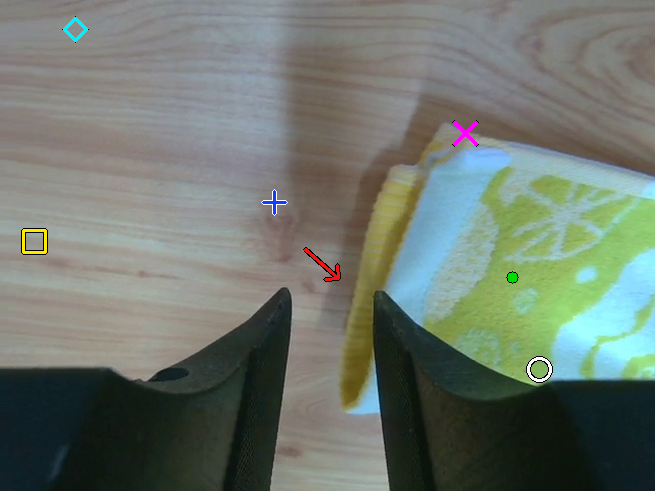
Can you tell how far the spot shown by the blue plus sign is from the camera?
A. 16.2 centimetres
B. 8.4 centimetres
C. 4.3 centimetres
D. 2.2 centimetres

A. 16.2 centimetres

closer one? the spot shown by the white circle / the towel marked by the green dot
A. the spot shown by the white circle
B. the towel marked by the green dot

B. the towel marked by the green dot

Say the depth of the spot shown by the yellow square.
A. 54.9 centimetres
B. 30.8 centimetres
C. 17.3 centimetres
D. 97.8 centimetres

C. 17.3 centimetres

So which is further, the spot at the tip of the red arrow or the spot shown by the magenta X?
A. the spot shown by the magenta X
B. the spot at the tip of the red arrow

B. the spot at the tip of the red arrow

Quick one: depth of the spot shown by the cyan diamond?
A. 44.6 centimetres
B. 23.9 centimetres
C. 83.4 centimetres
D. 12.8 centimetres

D. 12.8 centimetres

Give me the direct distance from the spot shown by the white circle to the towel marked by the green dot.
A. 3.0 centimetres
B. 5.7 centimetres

B. 5.7 centimetres

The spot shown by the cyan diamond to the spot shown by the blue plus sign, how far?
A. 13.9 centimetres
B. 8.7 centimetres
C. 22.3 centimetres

B. 8.7 centimetres

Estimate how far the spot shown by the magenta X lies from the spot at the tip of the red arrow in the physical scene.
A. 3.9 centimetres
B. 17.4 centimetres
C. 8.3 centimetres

C. 8.3 centimetres

